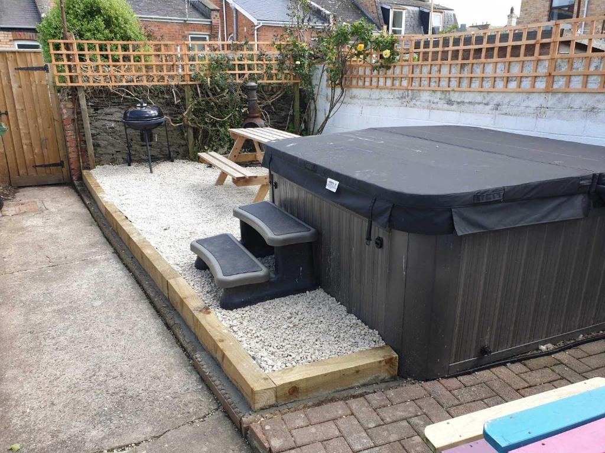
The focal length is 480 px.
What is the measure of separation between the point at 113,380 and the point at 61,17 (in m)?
7.32

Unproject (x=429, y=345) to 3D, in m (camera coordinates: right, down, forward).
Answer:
(0.61, 0.57, 2.33)

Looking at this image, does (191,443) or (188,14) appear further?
(188,14)

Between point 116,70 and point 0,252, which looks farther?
point 116,70

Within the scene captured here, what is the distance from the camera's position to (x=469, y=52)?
16.2 feet

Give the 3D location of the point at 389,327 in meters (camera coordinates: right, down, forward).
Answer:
(0.44, 0.52, 2.48)

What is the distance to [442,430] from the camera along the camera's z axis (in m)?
1.41

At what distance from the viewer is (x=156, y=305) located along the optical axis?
11.2 ft

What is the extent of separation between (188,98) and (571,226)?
19.8 ft

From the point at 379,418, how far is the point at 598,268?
5.01 feet

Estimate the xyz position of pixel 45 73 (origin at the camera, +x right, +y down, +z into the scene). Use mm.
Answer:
(-3536, -2112, 6652)

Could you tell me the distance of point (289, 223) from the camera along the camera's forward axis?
322 centimetres

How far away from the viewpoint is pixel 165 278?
3.41m

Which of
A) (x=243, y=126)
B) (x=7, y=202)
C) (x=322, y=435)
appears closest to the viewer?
(x=322, y=435)

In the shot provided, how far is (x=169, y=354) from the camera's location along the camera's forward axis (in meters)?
2.85

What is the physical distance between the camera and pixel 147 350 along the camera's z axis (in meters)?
2.89

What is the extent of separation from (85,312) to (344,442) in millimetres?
2176

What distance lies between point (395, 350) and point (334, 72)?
18.0ft

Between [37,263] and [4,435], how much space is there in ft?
7.62

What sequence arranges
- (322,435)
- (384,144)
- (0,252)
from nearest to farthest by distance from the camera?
(322,435)
(384,144)
(0,252)

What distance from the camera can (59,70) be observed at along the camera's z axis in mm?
6562

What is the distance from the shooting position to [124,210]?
5.17 meters

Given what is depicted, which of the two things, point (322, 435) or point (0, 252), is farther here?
point (0, 252)
